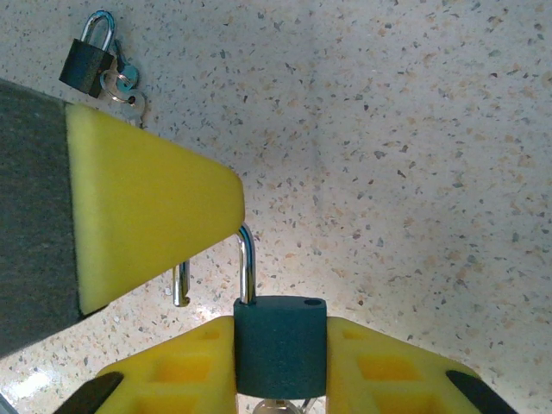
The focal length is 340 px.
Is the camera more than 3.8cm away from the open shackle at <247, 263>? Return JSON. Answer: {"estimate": true}
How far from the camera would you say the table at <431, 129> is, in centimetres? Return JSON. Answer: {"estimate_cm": 13.1}
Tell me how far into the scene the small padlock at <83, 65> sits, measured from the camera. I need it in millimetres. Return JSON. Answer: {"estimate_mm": 201}
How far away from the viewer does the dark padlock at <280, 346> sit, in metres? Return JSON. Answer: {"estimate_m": 0.083}
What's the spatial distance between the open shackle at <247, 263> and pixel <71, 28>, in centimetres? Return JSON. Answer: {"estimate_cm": 23.5}
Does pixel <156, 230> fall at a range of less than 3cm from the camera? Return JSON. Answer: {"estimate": false}
